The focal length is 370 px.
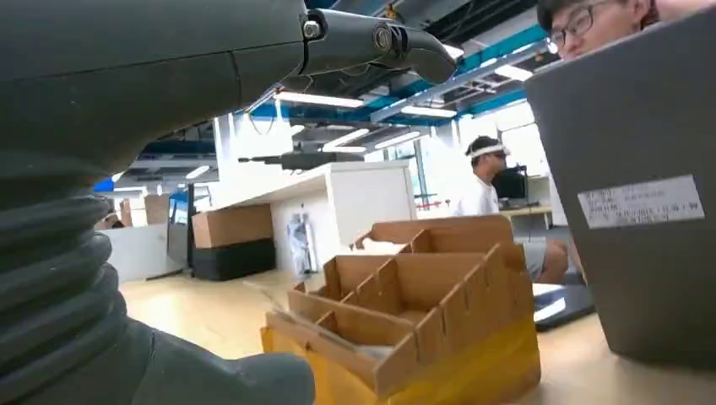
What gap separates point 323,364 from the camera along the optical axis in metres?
0.259

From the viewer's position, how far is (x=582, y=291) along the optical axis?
0.468 meters

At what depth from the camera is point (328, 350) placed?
0.250 m

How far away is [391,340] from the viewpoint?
24.4cm

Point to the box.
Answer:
(414, 316)

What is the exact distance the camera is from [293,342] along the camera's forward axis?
304mm
